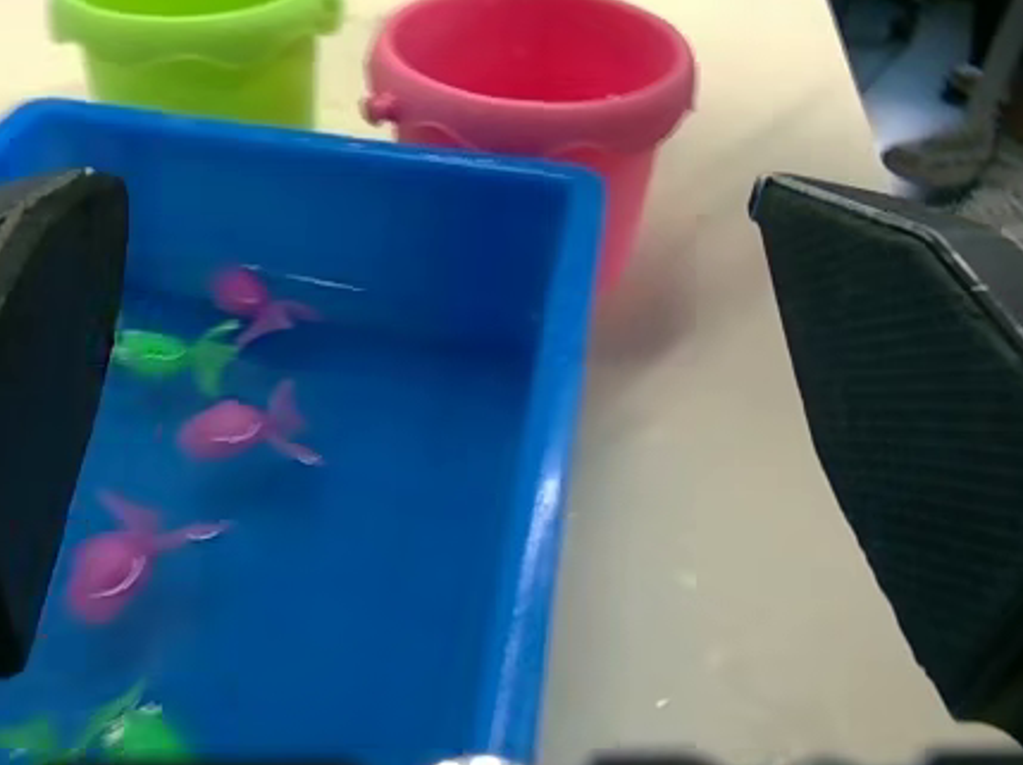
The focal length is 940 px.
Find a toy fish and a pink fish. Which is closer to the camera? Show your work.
Toy fish: pixel (239, 294), depth ≈ 31.3 cm
Pink fish: pixel (230, 425), depth ≈ 27.7 cm
Comparison: 27.7 < 31.3
Closer to the camera: pink fish
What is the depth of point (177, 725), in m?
0.208
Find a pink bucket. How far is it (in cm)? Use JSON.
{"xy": [530, 72], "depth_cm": 38.0}
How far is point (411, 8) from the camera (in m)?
0.347
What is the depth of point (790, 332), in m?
0.093
